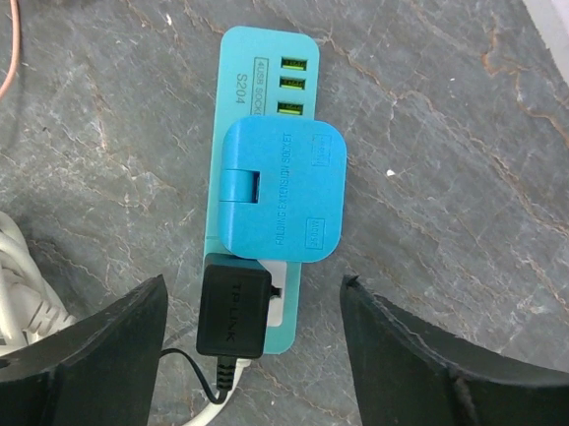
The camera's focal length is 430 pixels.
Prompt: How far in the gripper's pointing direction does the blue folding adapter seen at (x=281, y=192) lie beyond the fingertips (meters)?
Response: 0.055 m ahead.

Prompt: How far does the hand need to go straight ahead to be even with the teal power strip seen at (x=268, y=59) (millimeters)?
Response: It's 114 mm.

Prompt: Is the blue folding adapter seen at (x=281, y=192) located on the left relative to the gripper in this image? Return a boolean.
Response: False

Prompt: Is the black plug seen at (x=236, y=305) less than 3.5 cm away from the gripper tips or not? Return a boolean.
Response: True

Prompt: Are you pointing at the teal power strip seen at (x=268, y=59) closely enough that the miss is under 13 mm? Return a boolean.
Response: False

